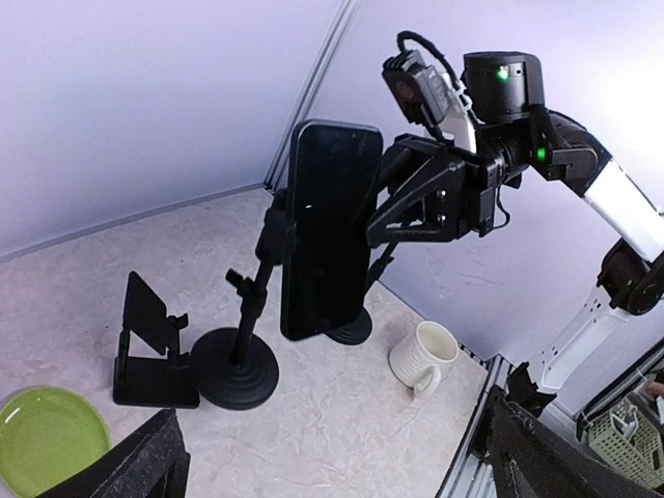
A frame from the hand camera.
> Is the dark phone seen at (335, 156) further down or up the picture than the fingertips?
up
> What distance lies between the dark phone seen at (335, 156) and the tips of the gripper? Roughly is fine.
~17 cm
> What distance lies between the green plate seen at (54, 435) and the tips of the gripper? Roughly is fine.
~41 cm
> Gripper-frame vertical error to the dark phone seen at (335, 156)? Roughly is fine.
up by 4 cm
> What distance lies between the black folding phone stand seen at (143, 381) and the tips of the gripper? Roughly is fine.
~41 cm
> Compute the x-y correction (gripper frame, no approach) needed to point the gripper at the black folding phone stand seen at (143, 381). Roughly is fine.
left by 24 cm, down by 24 cm
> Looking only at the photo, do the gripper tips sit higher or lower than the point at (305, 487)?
higher
